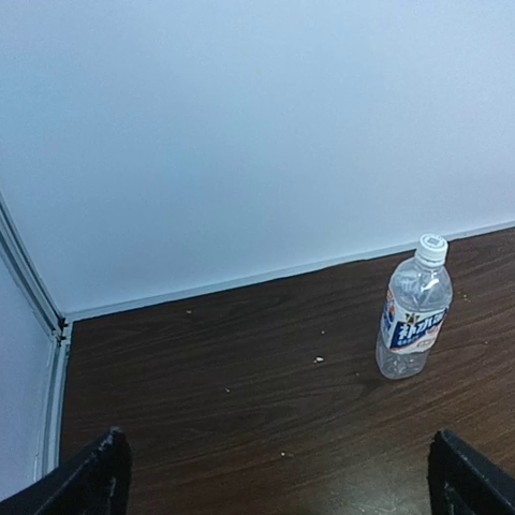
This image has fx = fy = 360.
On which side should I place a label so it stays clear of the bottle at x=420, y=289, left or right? left
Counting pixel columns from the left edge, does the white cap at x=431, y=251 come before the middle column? no
